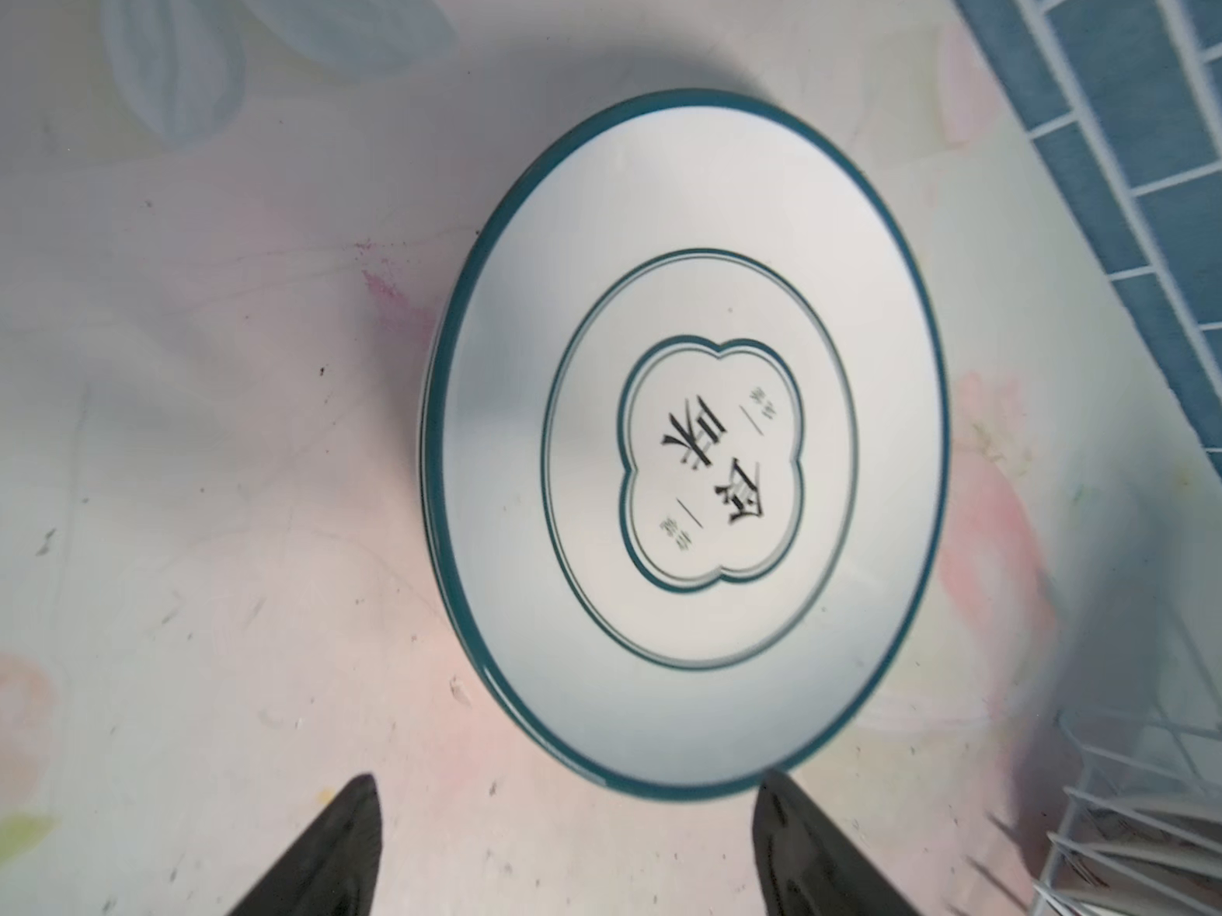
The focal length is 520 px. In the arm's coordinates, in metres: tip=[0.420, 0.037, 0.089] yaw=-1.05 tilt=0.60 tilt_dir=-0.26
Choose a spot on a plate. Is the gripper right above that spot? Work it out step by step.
Plate: at (685, 422)
Going straight down, the gripper lands at: (449, 651)
Error right in the picture ≈ 0.077 m
Error up in the picture ≈ 0.069 m
Picture right, in the arm's axes = (cos(yaw), sin(yaw)) = (cos(-1.05), sin(-1.05)) = (0.498, -0.867)
Picture up, in the arm's axes = (-sin(yaw), cos(yaw)) = (0.867, 0.498)
Move = error right × picture right + error up × picture up = 0.077 × (0.498, -0.867) + 0.069 × (0.867, 0.498) = (0.098, -0.032) m
New position = tip + move = (0.420, 0.037) + (0.098, -0.032) = (0.518, 0.005) m
Length of the move = √(0.098² + (-0.032)²) = 0.103 m
Lined up (within 0.02 m)? 0.103 ≥ 0.02, so no
